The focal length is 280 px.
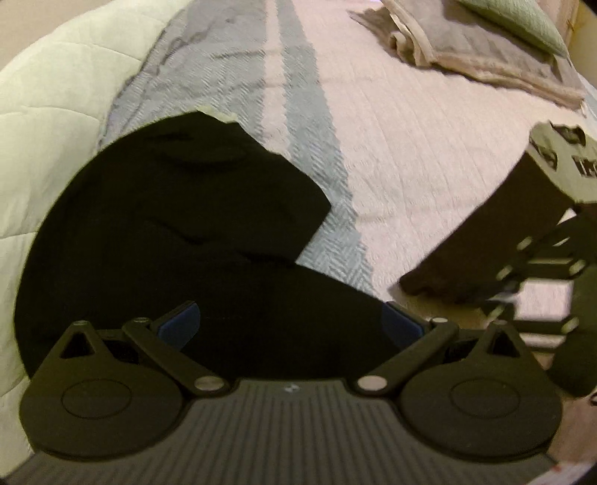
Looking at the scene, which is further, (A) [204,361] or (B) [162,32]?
(B) [162,32]

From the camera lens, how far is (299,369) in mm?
215

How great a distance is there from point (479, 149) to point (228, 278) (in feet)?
1.346

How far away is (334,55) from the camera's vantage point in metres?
0.495

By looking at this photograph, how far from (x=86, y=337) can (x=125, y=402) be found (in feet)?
0.134

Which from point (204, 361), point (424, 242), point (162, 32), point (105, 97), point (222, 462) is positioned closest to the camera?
point (222, 462)

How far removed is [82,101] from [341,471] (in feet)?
1.882

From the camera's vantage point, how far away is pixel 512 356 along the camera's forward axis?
6.8 centimetres

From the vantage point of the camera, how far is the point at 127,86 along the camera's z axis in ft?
1.445

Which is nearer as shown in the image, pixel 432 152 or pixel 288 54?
pixel 432 152

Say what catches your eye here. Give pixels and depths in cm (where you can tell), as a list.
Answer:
- green pillow (522, 18)
- crumpled black garment (178, 238)
- folded beige blanket (466, 49): 41.2 cm
- pale quilted duvet (56, 93)
- sweater (560, 156)
- pink quilted bedspread (410, 130): 36.8 cm

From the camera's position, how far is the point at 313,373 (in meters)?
0.212

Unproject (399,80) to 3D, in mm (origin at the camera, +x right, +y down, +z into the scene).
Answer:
(203, -317, 442)

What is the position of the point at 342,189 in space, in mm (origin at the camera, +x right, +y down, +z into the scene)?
(57, -65, 318)

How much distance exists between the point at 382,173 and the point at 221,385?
0.320 metres

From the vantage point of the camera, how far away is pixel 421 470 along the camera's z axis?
3.5cm

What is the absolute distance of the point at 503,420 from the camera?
0.039 m

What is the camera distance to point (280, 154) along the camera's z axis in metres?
0.339
